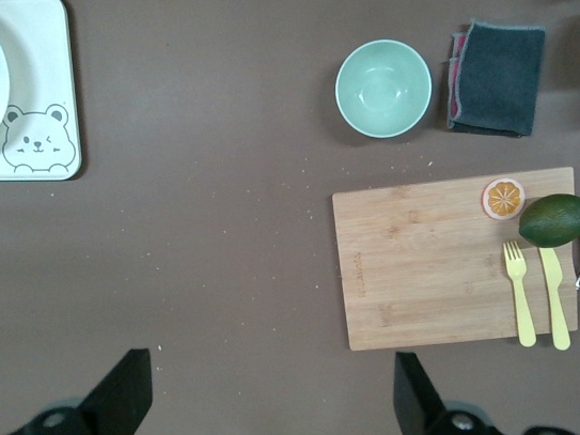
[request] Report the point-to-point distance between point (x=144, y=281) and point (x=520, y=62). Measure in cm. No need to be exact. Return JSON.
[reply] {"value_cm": 62}
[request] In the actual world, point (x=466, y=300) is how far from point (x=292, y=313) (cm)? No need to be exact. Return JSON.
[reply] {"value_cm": 26}
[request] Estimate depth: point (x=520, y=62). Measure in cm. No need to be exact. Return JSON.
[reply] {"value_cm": 52}
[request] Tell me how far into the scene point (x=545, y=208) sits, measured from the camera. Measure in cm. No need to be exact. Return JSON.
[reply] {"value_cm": 51}
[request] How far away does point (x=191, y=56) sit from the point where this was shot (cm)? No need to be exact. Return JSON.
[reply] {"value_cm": 58}
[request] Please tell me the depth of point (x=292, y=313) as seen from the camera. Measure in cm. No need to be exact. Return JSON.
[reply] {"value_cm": 63}
